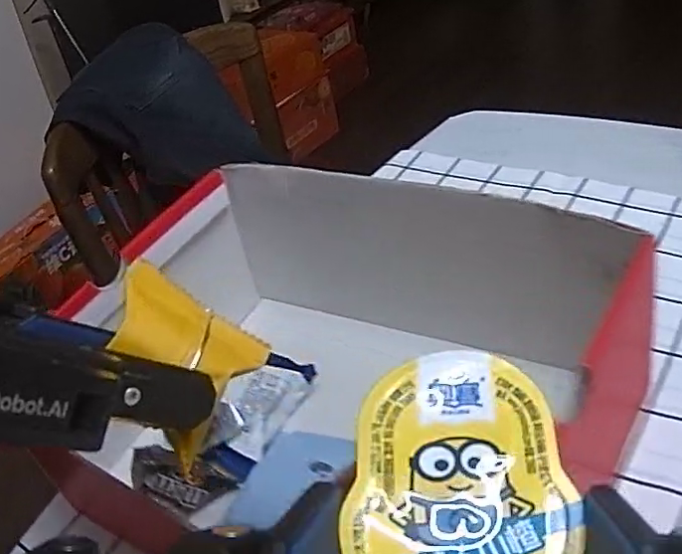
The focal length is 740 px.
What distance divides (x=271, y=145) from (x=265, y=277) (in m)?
0.72

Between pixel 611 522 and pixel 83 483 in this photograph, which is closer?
pixel 611 522

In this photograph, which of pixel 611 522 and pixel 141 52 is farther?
pixel 141 52

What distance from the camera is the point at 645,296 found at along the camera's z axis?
32.4cm

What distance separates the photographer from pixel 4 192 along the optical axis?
1920 mm

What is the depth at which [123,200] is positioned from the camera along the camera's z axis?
3.222 ft

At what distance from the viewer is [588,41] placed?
2617 mm

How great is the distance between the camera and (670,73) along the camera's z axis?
228.6 centimetres

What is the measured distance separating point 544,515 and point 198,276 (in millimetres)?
364

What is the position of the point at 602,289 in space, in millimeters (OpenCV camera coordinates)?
(132, 6, 360)

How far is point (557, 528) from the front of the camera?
0.14 metres

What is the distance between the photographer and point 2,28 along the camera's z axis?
1.80 metres

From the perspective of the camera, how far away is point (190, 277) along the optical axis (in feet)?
1.54

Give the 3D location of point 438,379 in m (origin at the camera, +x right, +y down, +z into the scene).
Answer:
(0.022, 0.023, 0.168)

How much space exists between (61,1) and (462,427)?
7.821 feet

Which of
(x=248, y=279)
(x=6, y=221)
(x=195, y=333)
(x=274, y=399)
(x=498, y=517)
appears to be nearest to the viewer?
(x=498, y=517)

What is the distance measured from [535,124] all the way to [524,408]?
0.55 m

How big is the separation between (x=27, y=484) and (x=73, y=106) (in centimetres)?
95.2

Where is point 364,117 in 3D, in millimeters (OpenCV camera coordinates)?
(69, -533, 2451)

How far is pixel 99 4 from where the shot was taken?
205.9 centimetres

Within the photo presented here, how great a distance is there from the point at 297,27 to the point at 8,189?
110.3 cm

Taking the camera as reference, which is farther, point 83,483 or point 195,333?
point 83,483

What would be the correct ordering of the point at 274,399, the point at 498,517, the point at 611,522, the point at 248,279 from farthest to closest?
1. the point at 248,279
2. the point at 274,399
3. the point at 498,517
4. the point at 611,522
